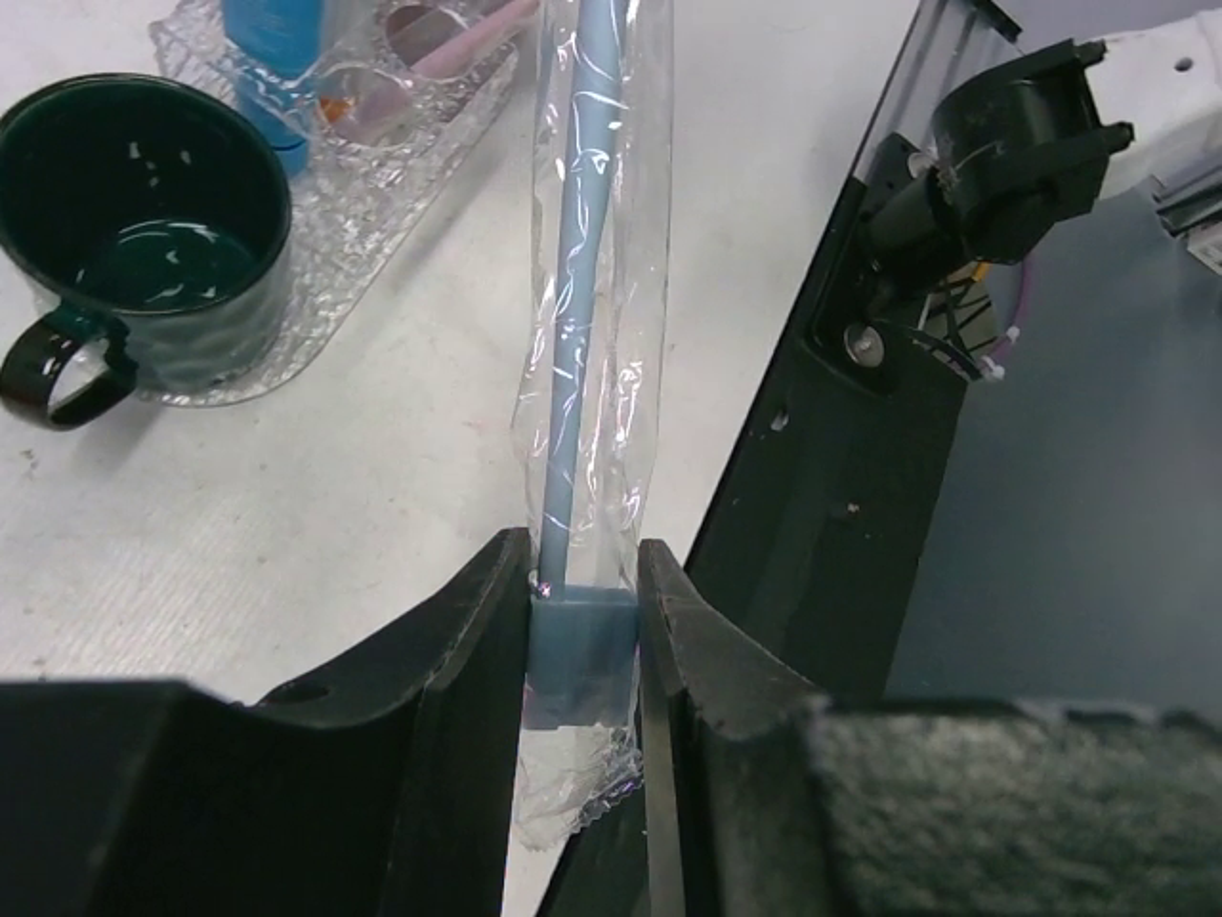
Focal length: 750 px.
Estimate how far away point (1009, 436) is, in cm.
51.0
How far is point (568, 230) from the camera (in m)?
0.135
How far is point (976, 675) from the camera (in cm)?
44.7
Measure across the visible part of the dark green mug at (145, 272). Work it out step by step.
True size ≈ 11.0 cm
Edge pixels: (145, 77), (145, 388)
Size in the image = 388 − 77 = 311 px
